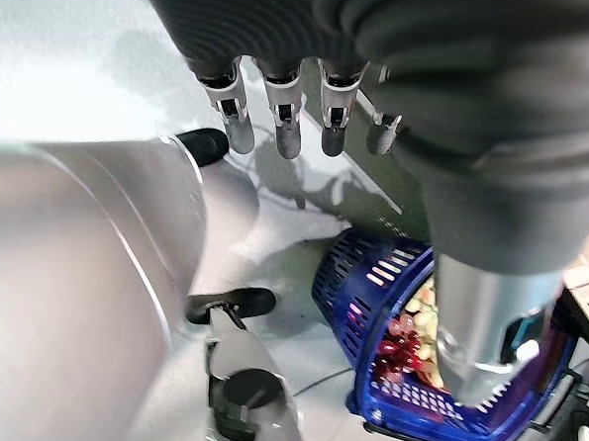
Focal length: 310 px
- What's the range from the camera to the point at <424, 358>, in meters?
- Maybe 0.524 m.
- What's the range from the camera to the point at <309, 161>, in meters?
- Maybe 0.678 m.
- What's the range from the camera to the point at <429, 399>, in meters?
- Maybe 0.565 m.
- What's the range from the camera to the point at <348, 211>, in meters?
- Maybe 0.730 m.
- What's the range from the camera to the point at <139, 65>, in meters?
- Maybe 0.572 m.
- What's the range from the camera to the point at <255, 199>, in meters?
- Maybe 0.658 m.
